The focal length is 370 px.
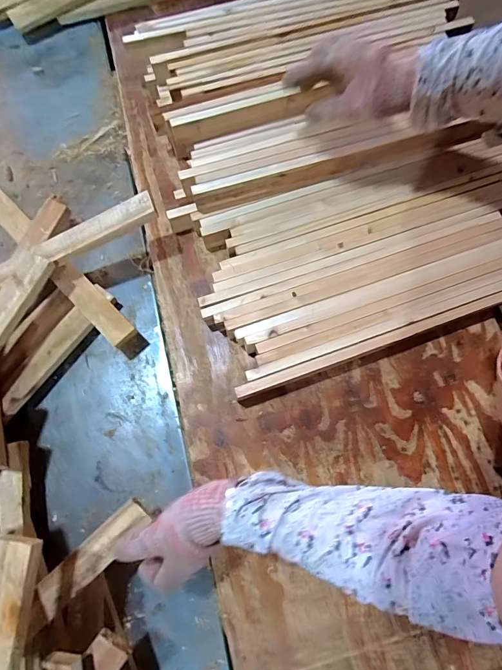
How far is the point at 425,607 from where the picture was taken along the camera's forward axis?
0.892ft

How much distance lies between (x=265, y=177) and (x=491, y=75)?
29.1 centimetres

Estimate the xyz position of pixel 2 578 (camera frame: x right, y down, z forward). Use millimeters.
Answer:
(-226, 224, 340)

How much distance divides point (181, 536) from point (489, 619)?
269 mm

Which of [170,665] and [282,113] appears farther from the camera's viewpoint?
[282,113]

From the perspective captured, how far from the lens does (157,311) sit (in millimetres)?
610

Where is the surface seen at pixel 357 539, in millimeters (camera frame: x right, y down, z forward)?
(97, 186, 318)

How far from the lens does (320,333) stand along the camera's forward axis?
0.52 metres

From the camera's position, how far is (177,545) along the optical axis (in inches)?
14.59

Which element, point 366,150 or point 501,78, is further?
point 366,150

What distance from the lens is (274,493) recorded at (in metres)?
0.37

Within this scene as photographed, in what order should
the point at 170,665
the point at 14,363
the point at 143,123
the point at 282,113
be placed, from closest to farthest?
1. the point at 170,665
2. the point at 14,363
3. the point at 282,113
4. the point at 143,123

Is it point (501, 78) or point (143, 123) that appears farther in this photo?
point (143, 123)

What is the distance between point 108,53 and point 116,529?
2.792 ft

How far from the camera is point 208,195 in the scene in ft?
1.86

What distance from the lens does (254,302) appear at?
0.54 meters

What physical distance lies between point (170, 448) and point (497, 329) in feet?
1.72

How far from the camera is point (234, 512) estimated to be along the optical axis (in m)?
0.35

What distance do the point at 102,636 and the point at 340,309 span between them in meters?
0.48

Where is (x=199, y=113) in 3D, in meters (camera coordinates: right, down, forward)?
(-0.076, -0.334, 0.594)

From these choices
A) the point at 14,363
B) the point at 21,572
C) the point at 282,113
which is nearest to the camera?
the point at 21,572

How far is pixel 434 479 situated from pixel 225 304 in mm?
384

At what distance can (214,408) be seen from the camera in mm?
535
